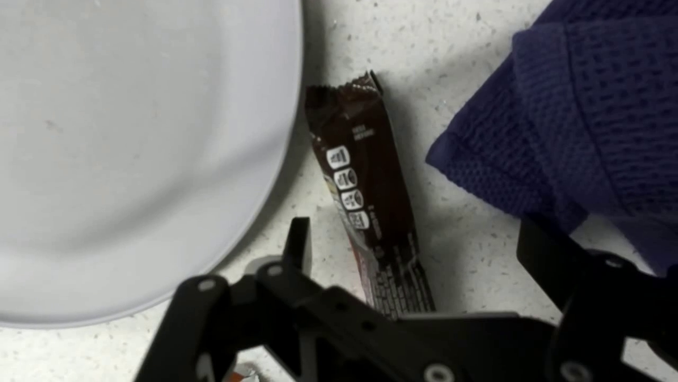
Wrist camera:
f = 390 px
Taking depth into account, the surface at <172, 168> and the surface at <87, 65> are 2 in apart.
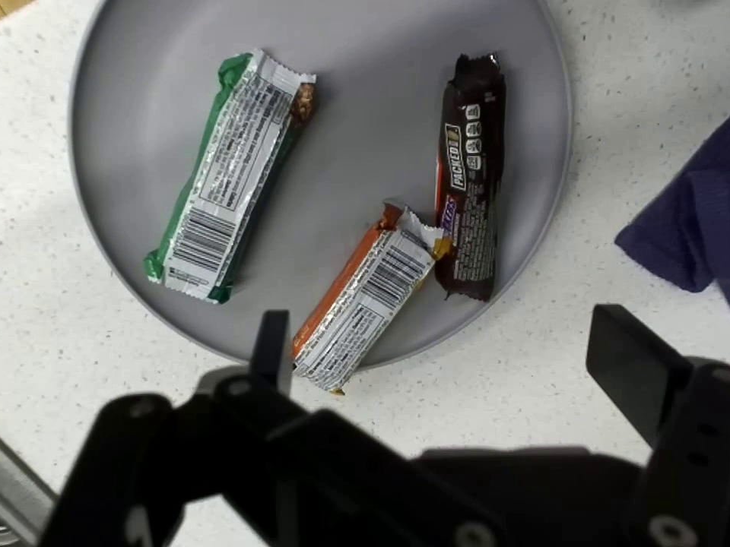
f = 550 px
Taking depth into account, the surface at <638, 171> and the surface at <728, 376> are 10 in apart.
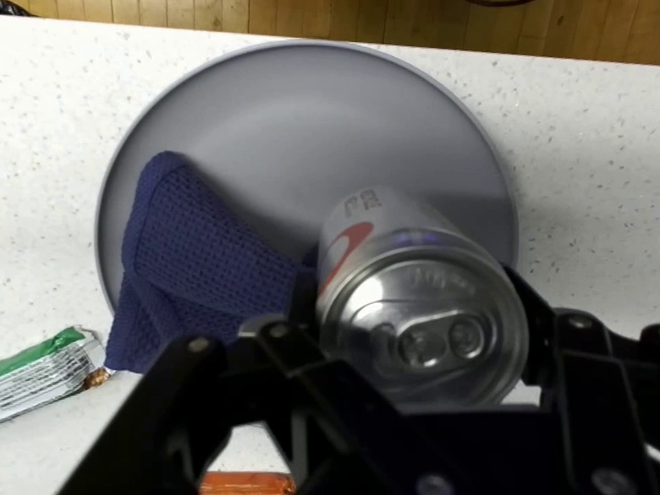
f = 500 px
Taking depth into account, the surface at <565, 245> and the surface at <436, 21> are 35 in apart.
